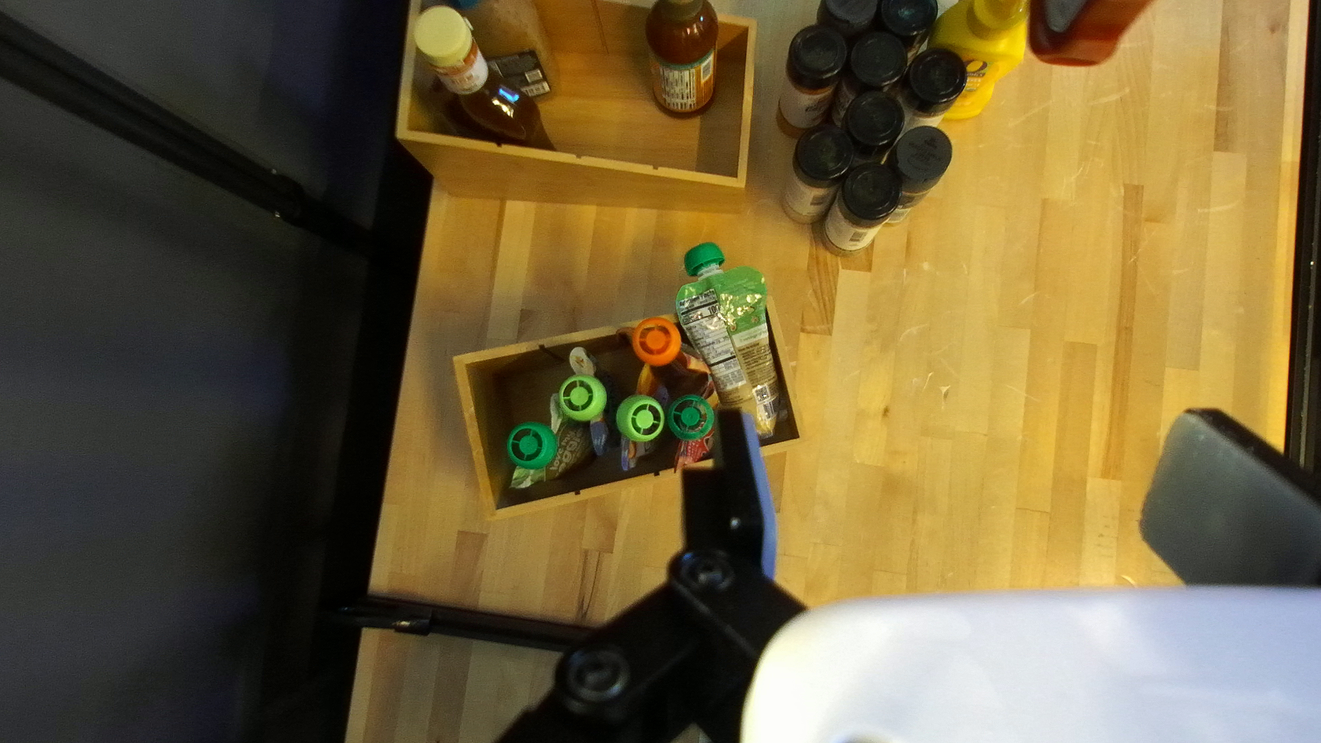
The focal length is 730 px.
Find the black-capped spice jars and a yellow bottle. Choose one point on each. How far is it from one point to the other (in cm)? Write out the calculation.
Black-capped spice jars: pixel (875, 124), depth ≈ 55.1 cm
Yellow bottle: pixel (983, 56), depth ≈ 55.4 cm
Difference in the image plane ≈ 9.8 cm
Depth difference = 55.4 - 55.1 = 0.3 cm
Total distance = √(difference in the image plane² + depth difference²) = √(9.8² + 0.3²) = 9.8 cm
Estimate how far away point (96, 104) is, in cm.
48.6
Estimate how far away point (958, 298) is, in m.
0.641
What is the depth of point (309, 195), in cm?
76.0
